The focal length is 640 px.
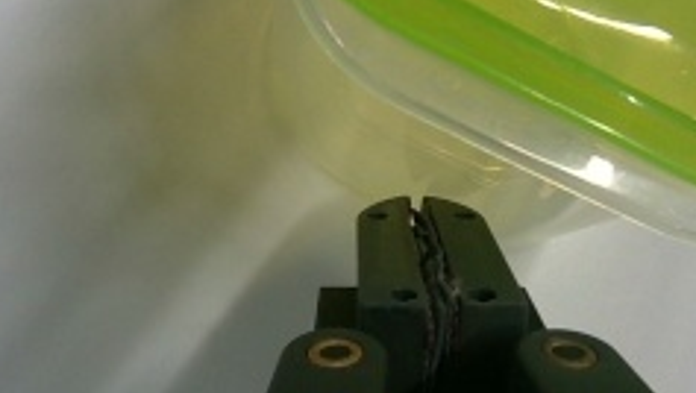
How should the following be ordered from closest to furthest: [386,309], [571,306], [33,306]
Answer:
[386,309]
[33,306]
[571,306]

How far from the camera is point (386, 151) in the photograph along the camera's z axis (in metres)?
0.11

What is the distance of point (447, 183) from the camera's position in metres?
0.12

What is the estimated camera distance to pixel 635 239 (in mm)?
133

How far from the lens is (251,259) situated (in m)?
0.11

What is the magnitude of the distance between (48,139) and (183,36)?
0.03 m

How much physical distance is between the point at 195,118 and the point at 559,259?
0.07 m

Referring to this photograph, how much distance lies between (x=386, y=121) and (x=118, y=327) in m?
0.06

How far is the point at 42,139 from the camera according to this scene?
111mm

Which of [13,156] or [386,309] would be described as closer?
[386,309]

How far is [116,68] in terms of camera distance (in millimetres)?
120

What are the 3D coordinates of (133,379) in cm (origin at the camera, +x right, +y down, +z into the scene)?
(-3.4, 2.9, 9.9)

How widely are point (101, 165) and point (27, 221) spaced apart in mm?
15

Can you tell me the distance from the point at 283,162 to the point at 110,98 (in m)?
0.03

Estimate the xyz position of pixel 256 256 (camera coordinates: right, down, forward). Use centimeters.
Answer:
(-1.6, 1.1, 11.2)

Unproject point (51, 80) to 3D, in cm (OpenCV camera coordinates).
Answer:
(-5.3, -2.1, 11.6)

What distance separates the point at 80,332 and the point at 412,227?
55 mm

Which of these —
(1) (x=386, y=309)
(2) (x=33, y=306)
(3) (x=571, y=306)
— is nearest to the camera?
(1) (x=386, y=309)

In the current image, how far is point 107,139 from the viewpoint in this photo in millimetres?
114

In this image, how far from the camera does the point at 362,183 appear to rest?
4.51 inches

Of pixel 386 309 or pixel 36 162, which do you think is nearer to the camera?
pixel 386 309

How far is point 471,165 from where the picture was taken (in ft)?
0.39

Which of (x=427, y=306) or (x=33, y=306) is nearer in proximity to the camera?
(x=427, y=306)
